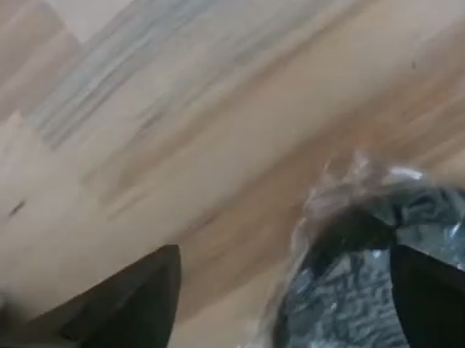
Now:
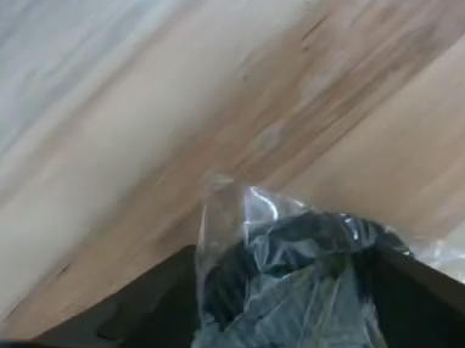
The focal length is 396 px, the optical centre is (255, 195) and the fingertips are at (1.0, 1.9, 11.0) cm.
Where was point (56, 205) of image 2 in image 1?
[216, 161]
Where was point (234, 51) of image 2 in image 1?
[410, 39]
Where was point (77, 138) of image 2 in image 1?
[249, 103]
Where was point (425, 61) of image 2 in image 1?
out of view
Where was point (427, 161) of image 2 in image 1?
out of view
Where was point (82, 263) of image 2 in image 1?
[225, 218]
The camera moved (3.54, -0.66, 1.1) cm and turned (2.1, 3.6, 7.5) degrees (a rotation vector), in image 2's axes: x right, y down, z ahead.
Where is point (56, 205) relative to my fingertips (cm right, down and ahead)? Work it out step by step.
Same point in image 1: (216, 161)
Lens distortion: small
Without the rotation = (216, 161) rotated by (-2.1, -3.6, -7.5) degrees = (188, 182)
Shift in x = 188 − 56 = 132 px
Pixels from centre = 188 − 255 = -67 px
Depth = (focal length × move right − pixels from centre × move ahead) / shift = (396 × 3.54 − (-67) × 1.1) / 132 = (1401.84 − (-73.7)) / 132 = 1475.54 / 132 = 11.2 cm
Right of the camera = (x − centre x) × depth / focal length = (56 − 255) × 11.2 / 396 = -5.6 cm
Down from the camera = (y − centre y) × depth / focal length = (205 − 195) × 11.2 / 396 = 0.3 cm
Offset = (right, down, depth) − fingertips = (-5.6, 0.3, 11.2) − (1.0, 1.9, 11.0) = (-6.6, -1.6, 0.2) cm
Between the fingers? no
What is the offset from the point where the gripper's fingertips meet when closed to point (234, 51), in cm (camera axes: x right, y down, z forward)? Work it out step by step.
Same point in image 1: (410, 39)
Lens distortion: small
Without the rotation = (410, 39) rotated by (-2.1, -3.6, -7.5) degrees = (360, 42)
Shift in x = 360 − 234 = 126 px
Pixels from centre = 360 − 255 = 105 px
Depth = (focal length × move right − pixels from centre × move ahead) / shift = (396 × 3.54 − 105 × 1.1) / 126 = (1401.84 − 115.5) / 126 = 1286.34 / 126 = 10.2 cm
Right of the camera = (x − centre x) × depth / focal length = (234 − 255) × 10.2 / 396 = -0.5 cm
Down from the camera = (y − centre y) × depth / focal length = (51 − 195) × 10.2 / 396 = -3.7 cm
Offset = (right, down, depth) − fingertips = (-0.5, -3.7, 10.2) − (1.0, 1.9, 11.0) = (-1.5, -5.6, -0.8) cm
Between the fingers? no
